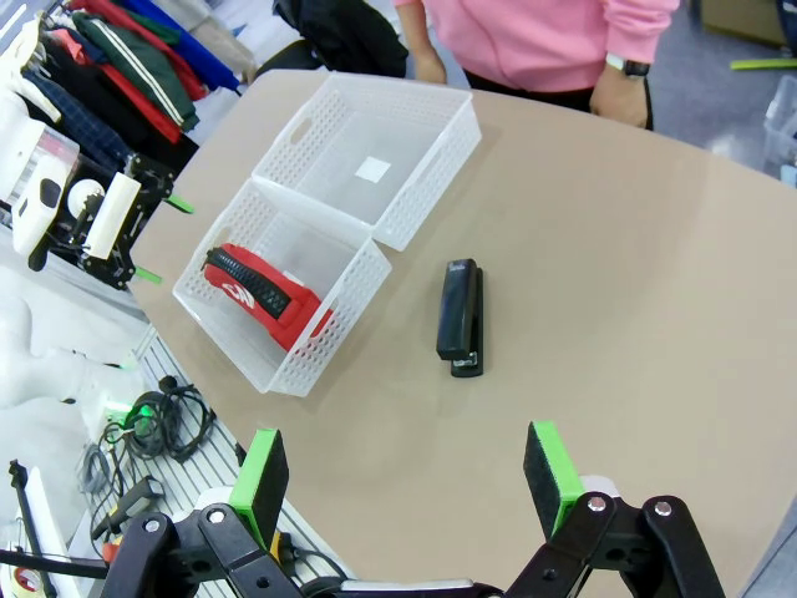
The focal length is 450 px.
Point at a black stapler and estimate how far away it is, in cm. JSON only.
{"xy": [461, 333], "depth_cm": 41.2}
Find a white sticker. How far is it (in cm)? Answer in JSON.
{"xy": [371, 168], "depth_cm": 63.5}
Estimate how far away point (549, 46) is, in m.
0.541
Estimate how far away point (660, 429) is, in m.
0.344
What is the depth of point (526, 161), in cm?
52.0
